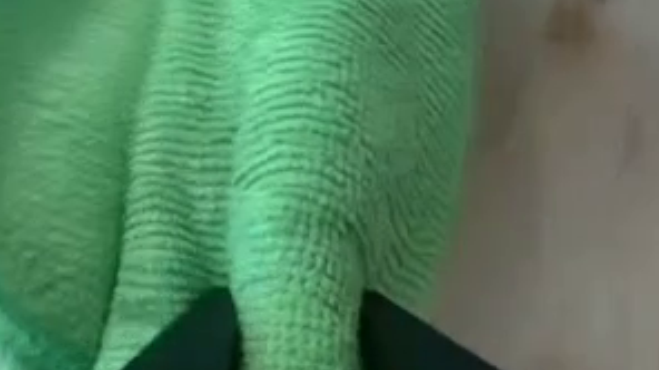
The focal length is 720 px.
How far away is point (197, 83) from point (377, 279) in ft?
0.139

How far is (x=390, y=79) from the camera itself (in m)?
0.115

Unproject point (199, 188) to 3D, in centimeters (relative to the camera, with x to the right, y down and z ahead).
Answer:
(-2.0, 0.1, 10.6)

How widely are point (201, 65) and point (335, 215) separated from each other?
36mm

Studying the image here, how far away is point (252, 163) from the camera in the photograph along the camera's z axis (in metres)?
0.104

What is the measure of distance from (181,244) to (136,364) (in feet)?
0.097

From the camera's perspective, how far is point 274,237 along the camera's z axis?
0.317 ft

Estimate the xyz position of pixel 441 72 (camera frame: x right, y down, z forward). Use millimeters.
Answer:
(18, -19, 123)

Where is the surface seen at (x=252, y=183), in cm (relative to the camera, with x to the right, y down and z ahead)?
(-1.1, 0.0, 10.3)

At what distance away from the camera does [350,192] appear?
0.336 feet

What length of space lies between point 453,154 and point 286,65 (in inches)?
1.24

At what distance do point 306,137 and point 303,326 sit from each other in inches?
1.12

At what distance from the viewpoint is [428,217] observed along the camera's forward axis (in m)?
0.115

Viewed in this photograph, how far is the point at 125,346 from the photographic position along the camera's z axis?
9.9 cm

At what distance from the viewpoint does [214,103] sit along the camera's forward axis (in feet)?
0.371

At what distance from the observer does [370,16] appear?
0.117 meters

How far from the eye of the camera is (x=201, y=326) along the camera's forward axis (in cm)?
8.8
